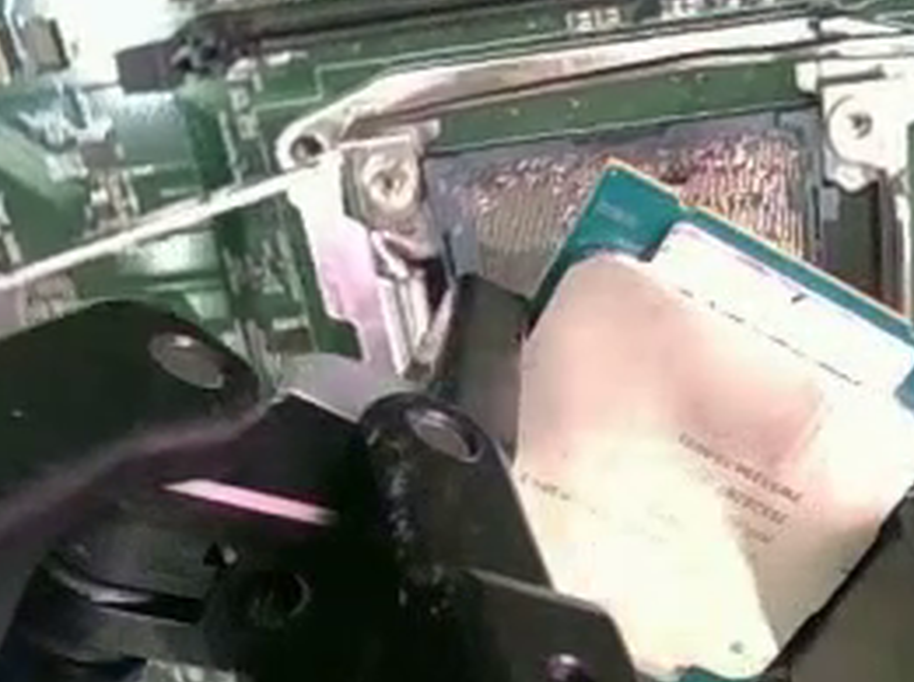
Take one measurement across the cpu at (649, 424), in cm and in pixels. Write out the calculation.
True size: about 4.3 cm
Endpoints: (524, 354), (865, 546)
Size in the image = sqrt((865 - 524)^2 + (546 - 354)^2) = 391 px
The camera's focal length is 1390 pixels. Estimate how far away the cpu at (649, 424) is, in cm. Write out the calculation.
Distance = focal length * true size / size in the image = 1390 * 4.3 / 391 = 15.3 cm
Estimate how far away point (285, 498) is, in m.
0.109
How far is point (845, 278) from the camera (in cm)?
22.0
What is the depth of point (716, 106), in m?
0.205
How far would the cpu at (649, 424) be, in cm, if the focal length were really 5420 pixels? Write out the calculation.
Distance = focal length * true size / size in the image = 5420 * 4.3 / 391 = 59.6 cm
